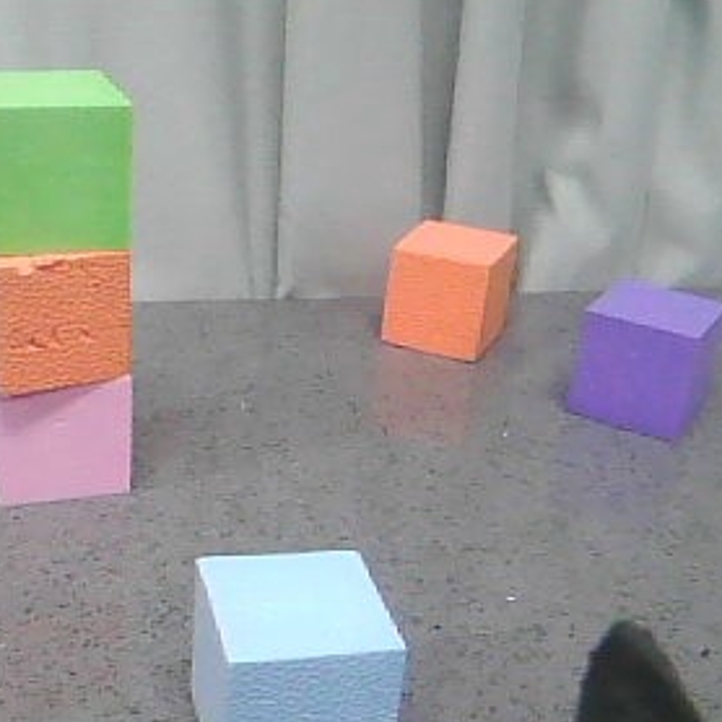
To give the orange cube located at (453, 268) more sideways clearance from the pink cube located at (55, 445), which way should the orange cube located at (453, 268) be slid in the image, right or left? right
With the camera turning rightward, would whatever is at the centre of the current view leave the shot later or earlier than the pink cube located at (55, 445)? later
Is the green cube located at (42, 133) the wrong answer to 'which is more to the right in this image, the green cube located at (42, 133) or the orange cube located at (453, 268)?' yes
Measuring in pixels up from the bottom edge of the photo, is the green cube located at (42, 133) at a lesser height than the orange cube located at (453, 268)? no
